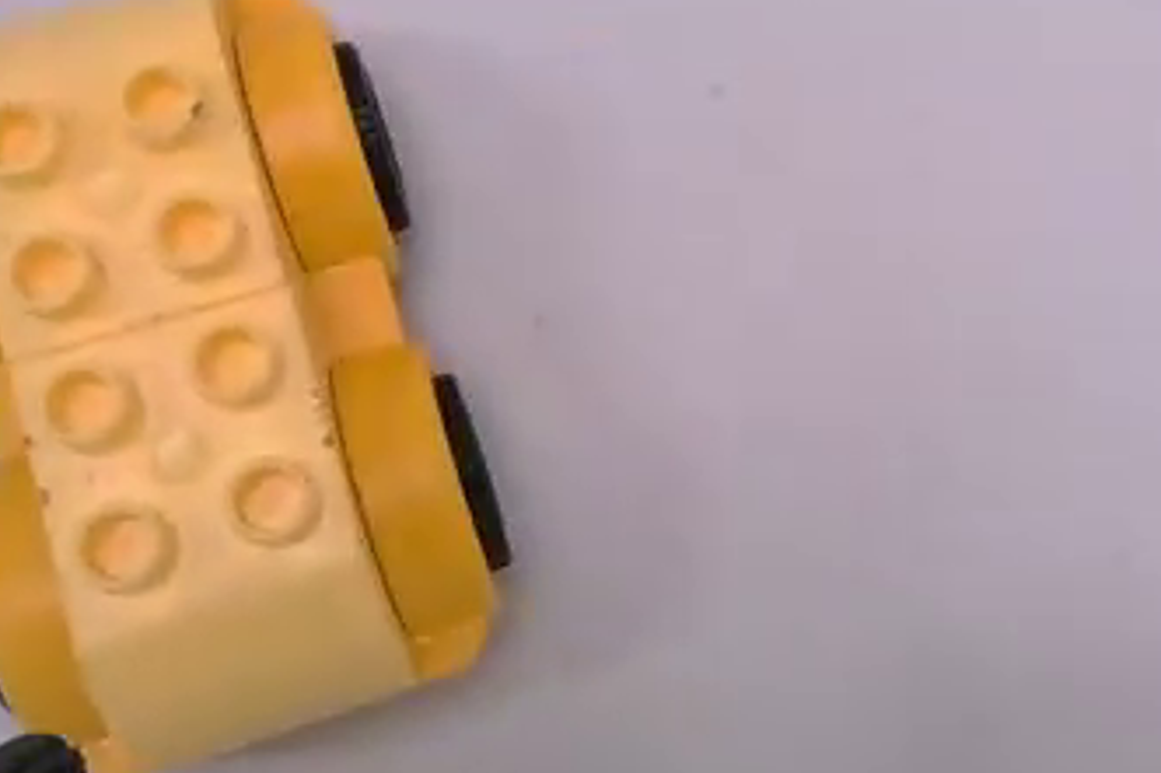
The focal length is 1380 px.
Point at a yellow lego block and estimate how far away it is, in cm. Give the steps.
Location: (236, 533)
Opposite edges: (75, 12), (279, 728)
Apparent size = sqrt((279 - 75)^2 + (728 - 12)^2) = 744 px
True size: about 8.7 cm
Distance from the camera = focal length * true size / apparent size = 1380 * 8.7 / 744 = 16.1 cm
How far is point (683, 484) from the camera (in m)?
0.20
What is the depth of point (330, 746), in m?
0.18
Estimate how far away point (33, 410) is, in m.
0.15
